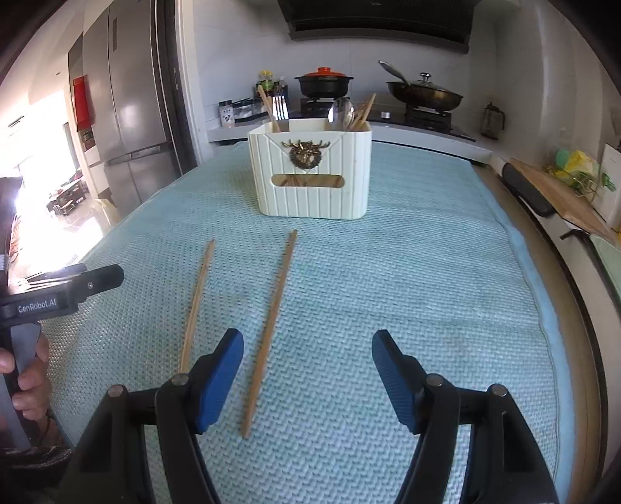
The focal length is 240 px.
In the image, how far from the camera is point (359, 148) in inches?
9.81

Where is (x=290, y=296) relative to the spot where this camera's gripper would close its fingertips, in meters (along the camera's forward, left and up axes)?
(0.100, 0.017, 0.010)

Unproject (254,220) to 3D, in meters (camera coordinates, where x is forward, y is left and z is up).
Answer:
(0.341, 0.076, 0.071)

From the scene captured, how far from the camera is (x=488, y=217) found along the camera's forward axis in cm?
32.0

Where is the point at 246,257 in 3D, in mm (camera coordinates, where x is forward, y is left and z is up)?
(276, 71, 13)

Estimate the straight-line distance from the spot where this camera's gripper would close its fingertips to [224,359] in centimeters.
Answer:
5.3

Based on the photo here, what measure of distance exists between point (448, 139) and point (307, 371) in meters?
0.723

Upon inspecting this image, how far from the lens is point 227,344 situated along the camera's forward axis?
9.9cm

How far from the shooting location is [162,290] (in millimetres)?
243

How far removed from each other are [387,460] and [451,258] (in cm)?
23.5

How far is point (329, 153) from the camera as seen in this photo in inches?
10.16

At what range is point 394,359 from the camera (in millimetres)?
87

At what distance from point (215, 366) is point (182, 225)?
0.329 metres

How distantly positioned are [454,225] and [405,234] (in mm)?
92

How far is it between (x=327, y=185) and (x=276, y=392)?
0.241 meters

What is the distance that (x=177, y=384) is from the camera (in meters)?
0.068

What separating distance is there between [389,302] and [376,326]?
0.032 metres

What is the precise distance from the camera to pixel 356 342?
18.7 centimetres

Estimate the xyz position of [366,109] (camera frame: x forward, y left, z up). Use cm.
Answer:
(30.3, -9.3, 24.6)

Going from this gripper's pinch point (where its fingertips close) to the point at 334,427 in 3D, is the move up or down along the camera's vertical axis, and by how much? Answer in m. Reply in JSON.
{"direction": "down", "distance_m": 0.073}

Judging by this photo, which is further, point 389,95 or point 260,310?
point 389,95

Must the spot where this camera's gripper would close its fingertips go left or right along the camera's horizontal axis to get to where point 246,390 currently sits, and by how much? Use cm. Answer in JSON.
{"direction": "left", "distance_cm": 4.6}

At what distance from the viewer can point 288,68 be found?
94.4 centimetres

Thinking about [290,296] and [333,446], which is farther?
[290,296]

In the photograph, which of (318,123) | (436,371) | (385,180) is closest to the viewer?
(436,371)

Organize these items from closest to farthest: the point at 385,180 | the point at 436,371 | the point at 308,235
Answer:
the point at 436,371 → the point at 308,235 → the point at 385,180
